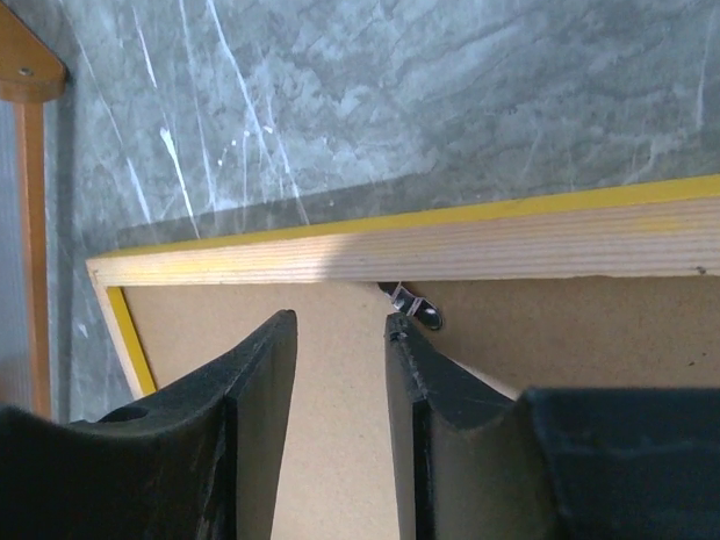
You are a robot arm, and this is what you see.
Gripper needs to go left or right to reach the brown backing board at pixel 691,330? right
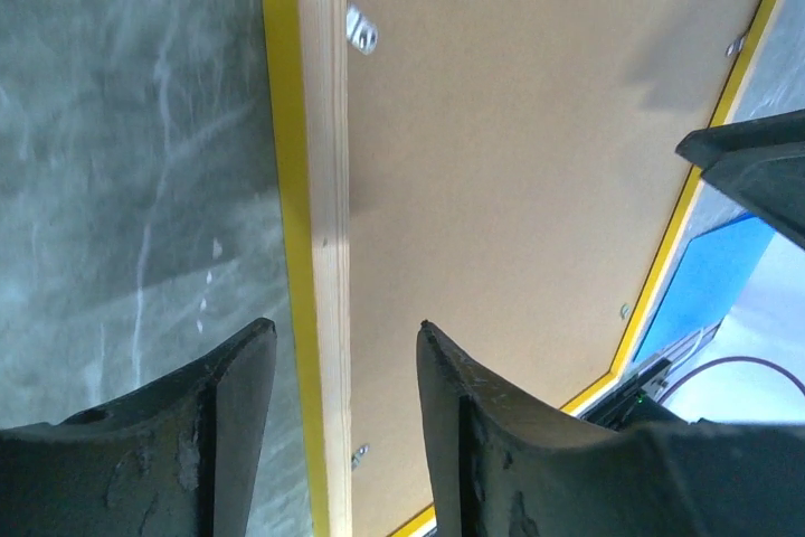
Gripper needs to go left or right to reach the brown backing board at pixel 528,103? right
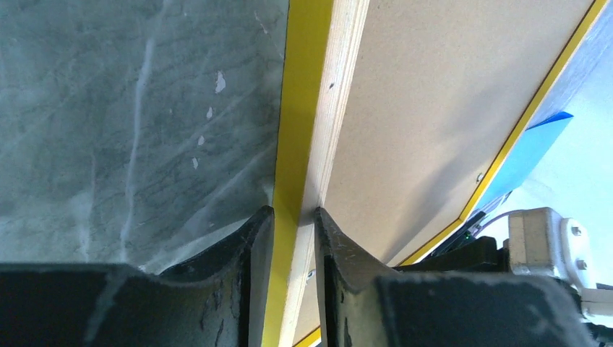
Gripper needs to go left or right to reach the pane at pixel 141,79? left
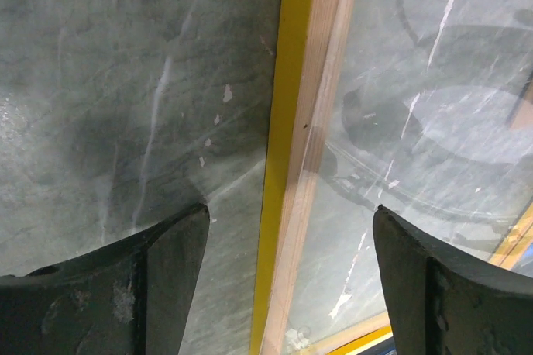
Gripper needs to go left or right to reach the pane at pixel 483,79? right
